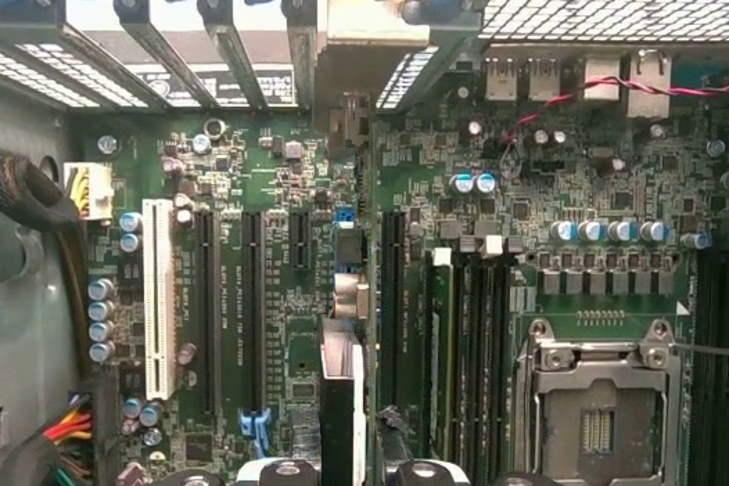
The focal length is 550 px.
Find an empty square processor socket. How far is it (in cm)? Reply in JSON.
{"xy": [595, 423], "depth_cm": 24.8}
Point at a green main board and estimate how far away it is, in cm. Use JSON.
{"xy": [225, 195], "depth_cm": 24.1}
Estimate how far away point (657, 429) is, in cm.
24.8
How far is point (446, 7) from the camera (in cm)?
13.0
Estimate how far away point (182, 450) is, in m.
0.248
